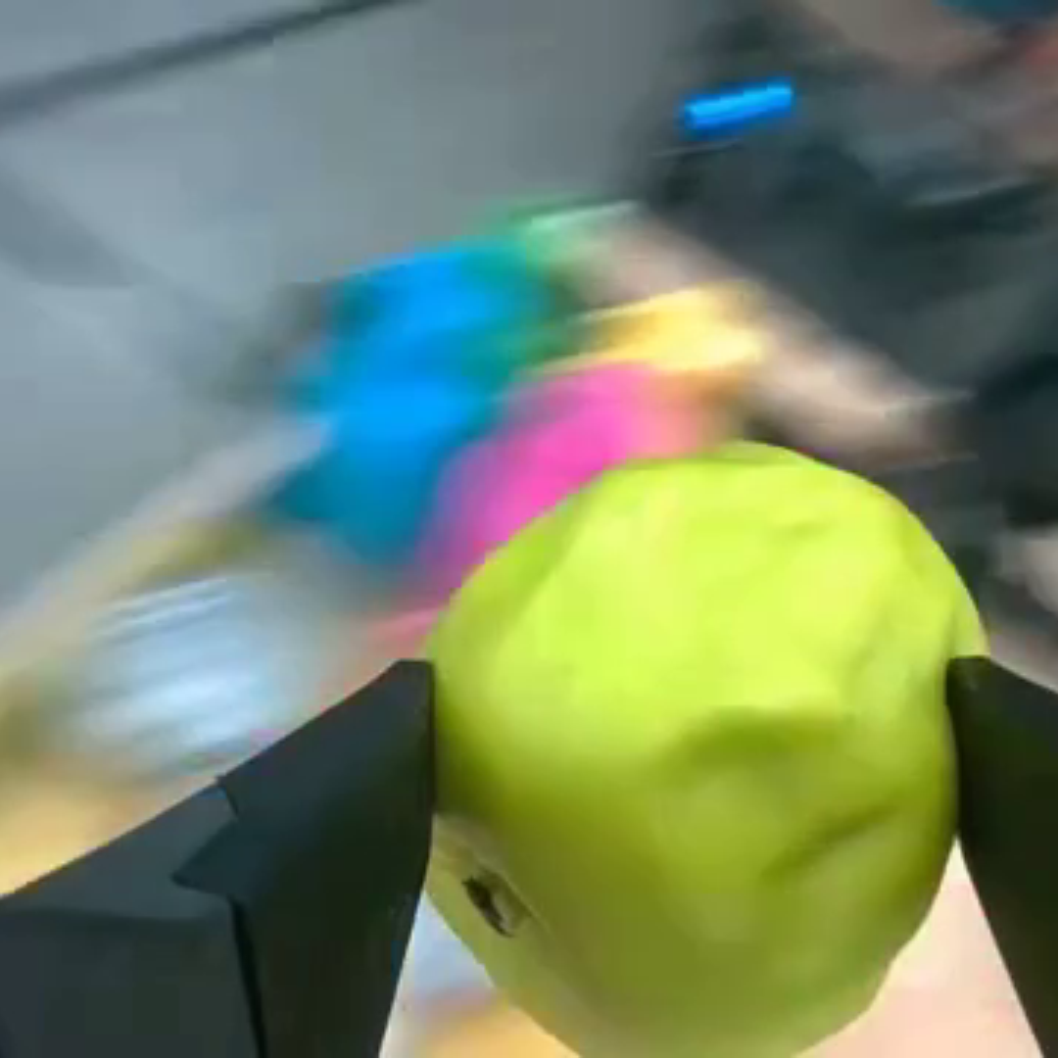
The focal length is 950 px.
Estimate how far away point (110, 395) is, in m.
1.627
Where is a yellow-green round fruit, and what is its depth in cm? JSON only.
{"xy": [697, 645], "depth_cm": 9.0}
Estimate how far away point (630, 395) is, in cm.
38.4
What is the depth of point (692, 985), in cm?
9.0
